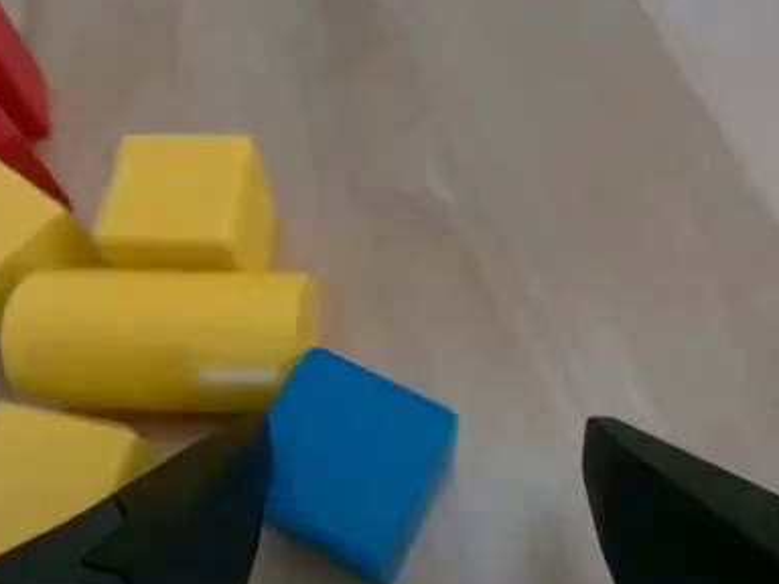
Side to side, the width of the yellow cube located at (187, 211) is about 4 centimeters.
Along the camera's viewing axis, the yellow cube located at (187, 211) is 14 centimeters out.
